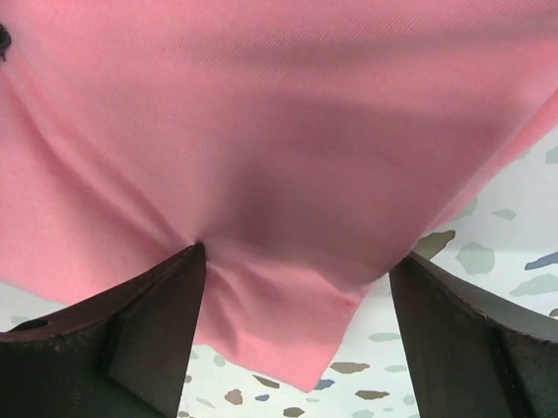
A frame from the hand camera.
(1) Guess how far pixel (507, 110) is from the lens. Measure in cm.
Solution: Roughly 9.8 centimetres
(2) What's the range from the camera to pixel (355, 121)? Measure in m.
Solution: Roughly 0.106 metres
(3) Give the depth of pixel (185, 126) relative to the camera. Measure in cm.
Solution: Roughly 11.6 centimetres
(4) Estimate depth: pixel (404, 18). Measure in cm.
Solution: Roughly 8.7 centimetres
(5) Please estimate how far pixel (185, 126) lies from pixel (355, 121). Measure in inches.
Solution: Roughly 1.9 inches
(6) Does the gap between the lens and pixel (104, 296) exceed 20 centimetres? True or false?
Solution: False
